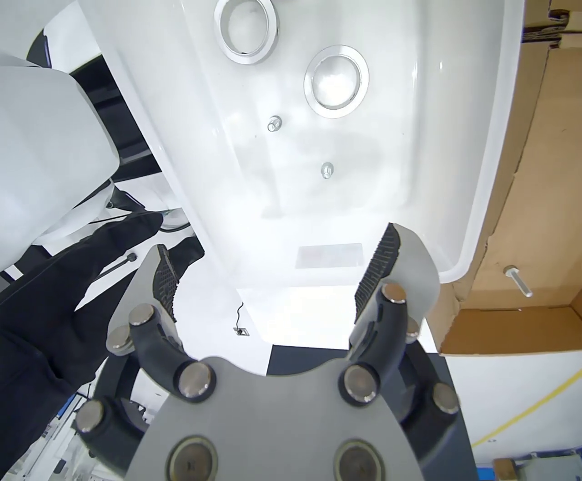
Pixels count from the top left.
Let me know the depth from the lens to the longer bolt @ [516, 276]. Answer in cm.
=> It's about 23.7 cm away.
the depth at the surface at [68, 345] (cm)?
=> 58.4 cm.
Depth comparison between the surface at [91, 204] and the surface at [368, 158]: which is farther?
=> It would be the surface at [91, 204].
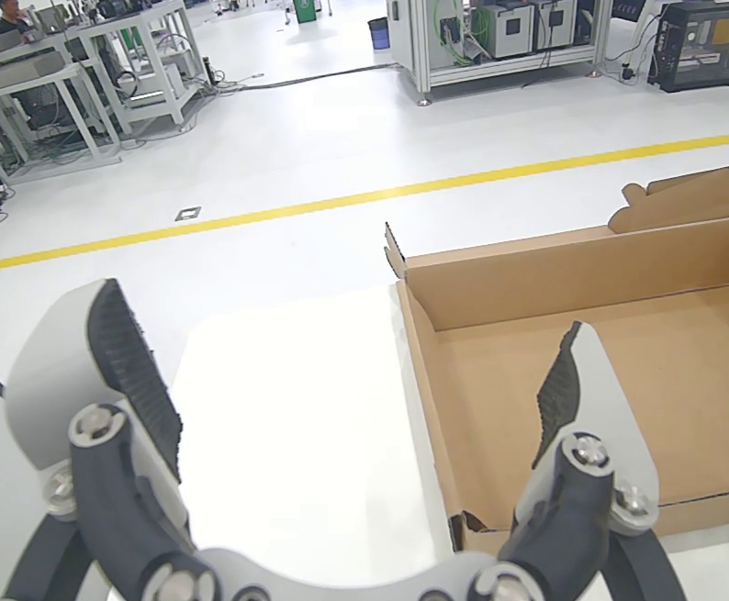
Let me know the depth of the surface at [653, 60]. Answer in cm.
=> It's about 262.5 cm away.
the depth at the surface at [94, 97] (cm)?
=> 308.9 cm.
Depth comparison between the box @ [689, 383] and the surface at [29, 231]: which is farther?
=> It would be the surface at [29, 231].
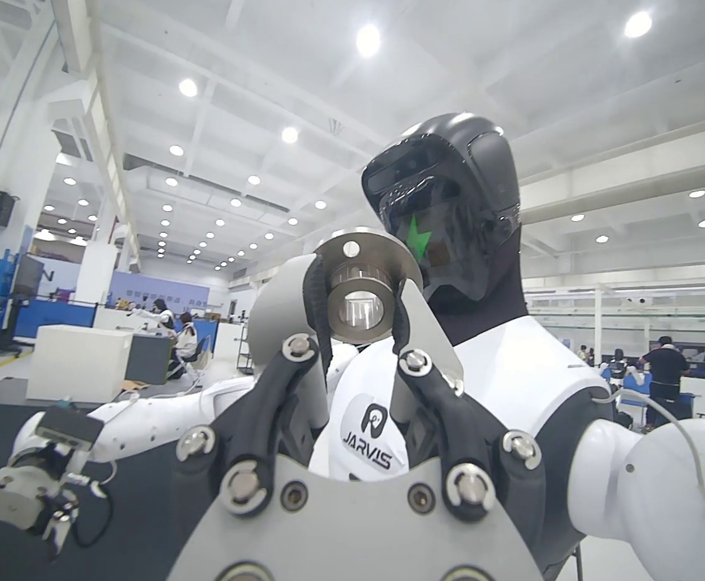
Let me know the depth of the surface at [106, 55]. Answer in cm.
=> It's about 401.0 cm away.
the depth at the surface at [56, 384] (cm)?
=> 95.9 cm.
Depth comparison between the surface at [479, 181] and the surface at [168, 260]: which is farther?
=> It would be the surface at [168, 260].
